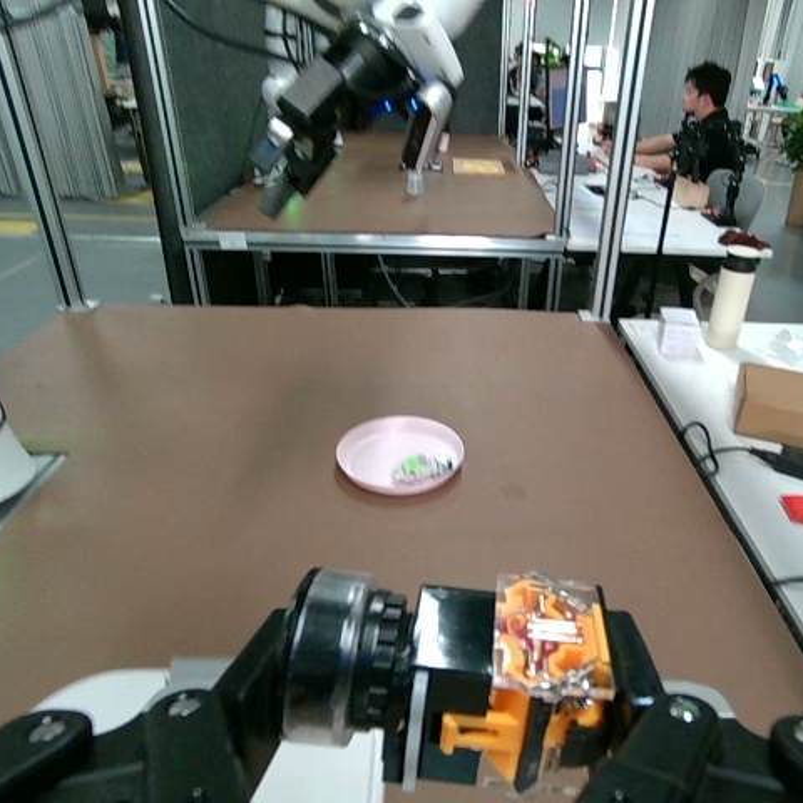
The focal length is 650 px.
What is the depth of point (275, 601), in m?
0.713
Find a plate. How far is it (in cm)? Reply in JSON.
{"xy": [378, 444], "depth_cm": 97.3}
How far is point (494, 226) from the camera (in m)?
2.070
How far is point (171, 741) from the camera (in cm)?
10.0
